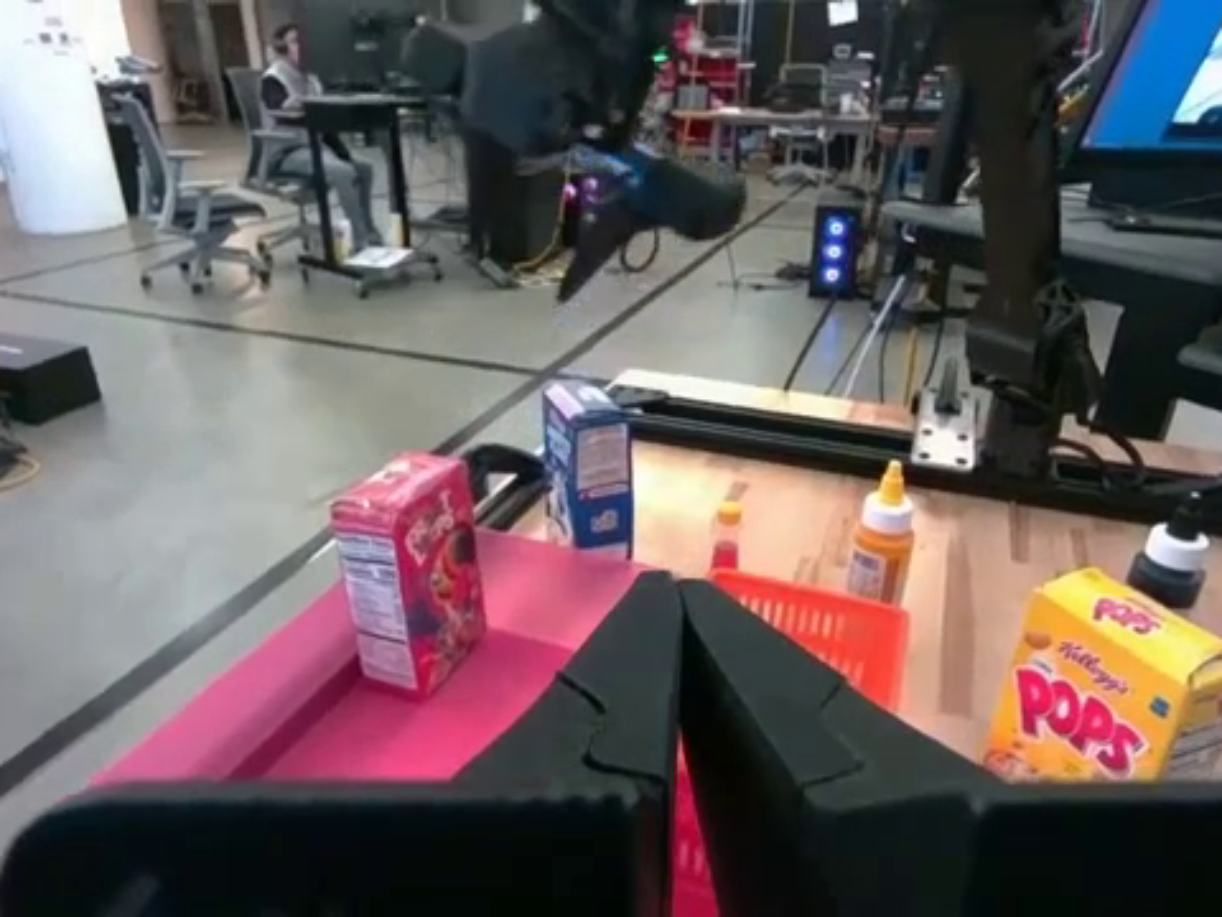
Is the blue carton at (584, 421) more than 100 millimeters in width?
No
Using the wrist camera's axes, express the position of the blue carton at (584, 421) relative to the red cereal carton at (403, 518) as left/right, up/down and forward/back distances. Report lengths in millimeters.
Right: 89 millimeters, up: 55 millimeters, forward: 109 millimeters
